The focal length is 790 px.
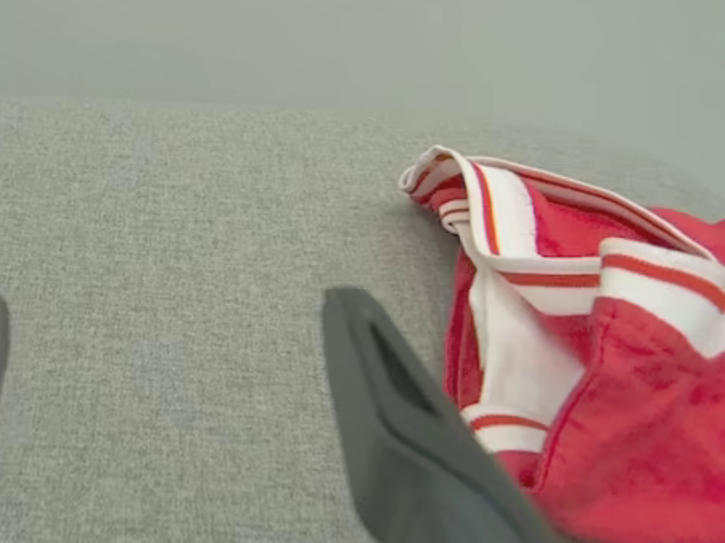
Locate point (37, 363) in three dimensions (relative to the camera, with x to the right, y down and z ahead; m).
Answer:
(-0.091, 0.027, 0.214)

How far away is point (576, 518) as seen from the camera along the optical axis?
0.181 metres

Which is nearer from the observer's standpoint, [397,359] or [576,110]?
[397,359]

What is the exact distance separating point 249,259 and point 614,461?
136 millimetres

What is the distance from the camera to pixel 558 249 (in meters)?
0.266

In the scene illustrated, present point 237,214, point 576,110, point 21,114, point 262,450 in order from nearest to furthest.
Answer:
point 262,450 → point 237,214 → point 21,114 → point 576,110

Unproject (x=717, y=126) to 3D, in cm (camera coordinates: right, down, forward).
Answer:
(30.0, -12.8, 79.7)

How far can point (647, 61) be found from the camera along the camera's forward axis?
0.737m

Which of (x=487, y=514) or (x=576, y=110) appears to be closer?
(x=487, y=514)

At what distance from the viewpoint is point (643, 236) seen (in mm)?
286

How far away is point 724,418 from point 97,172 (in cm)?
21.7

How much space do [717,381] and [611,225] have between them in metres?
0.082

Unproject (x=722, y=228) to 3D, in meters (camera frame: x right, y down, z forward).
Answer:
(0.118, -0.015, 0.312)

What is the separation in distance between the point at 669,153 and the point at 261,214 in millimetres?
592

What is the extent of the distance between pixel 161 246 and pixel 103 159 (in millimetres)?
66

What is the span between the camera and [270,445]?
216mm

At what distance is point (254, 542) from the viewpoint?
0.192 m

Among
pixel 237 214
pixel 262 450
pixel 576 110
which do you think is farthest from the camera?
pixel 576 110

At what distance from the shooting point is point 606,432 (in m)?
0.178

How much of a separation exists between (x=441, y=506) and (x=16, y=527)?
0.130 m

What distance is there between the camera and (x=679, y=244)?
0.266 m

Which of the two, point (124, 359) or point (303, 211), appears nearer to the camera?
point (124, 359)

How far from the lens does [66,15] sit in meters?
0.595
